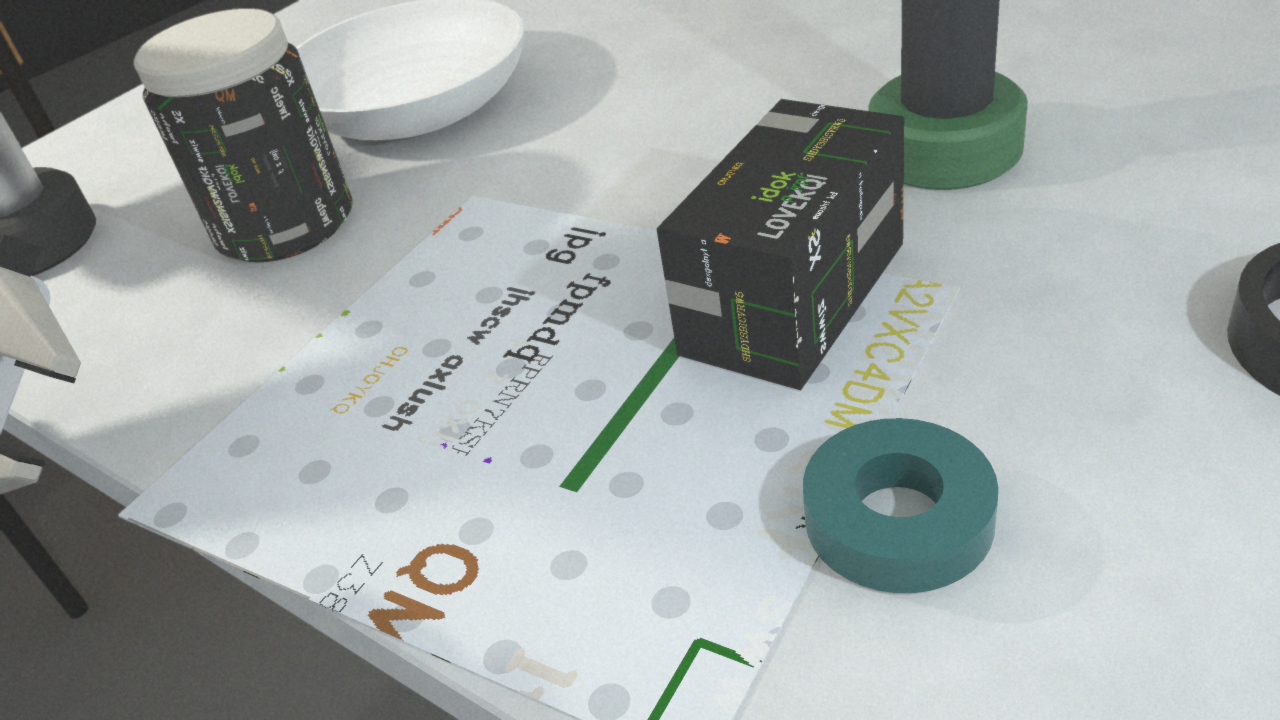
Question: Which one is closer to the lens, point 492,271 or the box at 785,240, in this image?
Answer: The box at 785,240

Question: Length of the straight line joining point 345,140 and the jar at 245,134?
Answer: About 16.2 cm

Question: Check whether the distance from the camera to the jar at 245,134 exceeds 45 cm.
Answer: Yes

Question: Estimate depth: point 349,100.
Answer: About 76.1 cm

